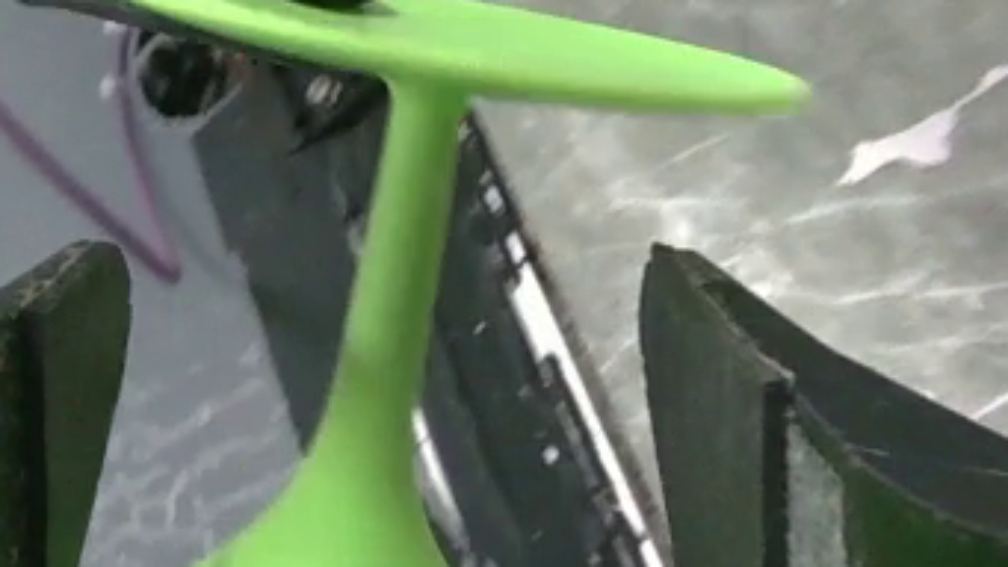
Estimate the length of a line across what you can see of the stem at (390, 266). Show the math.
Physical span ≈ 4.1 cm
Edge pixels: (361, 470), (416, 84)
Span in the image = √((416 - 361)² + (470 - 84)²) = 390 px
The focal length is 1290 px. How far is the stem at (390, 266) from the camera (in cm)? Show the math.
Depth = focal length · physical span / span in the image = 1290 · 4.1 / 390 = 13.6 cm
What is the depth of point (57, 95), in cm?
64.8
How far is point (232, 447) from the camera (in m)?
0.509
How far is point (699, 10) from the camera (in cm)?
44.6
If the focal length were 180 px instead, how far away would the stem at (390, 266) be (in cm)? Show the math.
Depth = focal length · physical span / span in the image = 180 · 4.1 / 390 = 1.9 cm
